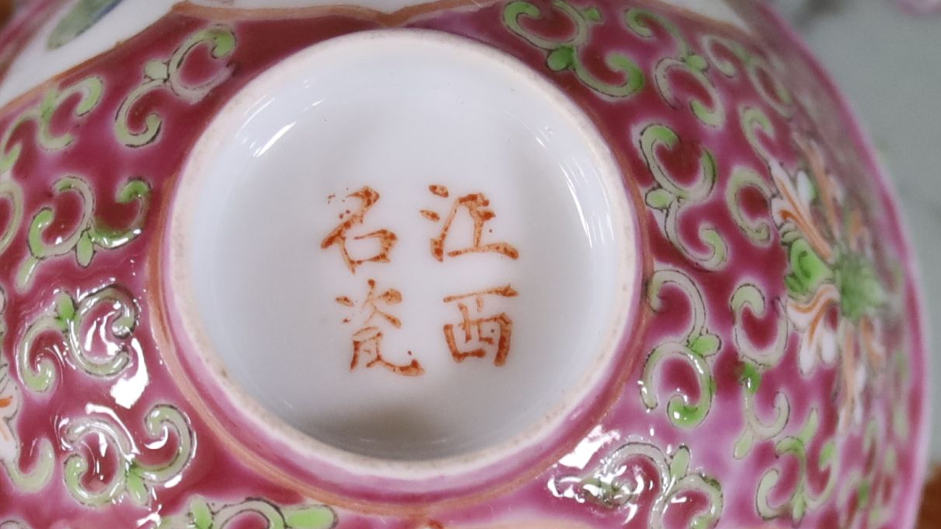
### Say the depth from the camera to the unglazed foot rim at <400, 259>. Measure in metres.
0.203 metres from the camera.

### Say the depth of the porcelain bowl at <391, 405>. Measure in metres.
0.202 metres from the camera.

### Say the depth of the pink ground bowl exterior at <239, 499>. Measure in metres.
0.197 metres from the camera.

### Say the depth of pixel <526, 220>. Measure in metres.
0.200 metres from the camera.

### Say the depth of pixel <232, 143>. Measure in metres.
0.195 metres from the camera.

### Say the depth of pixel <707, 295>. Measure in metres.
0.206 metres from the camera.

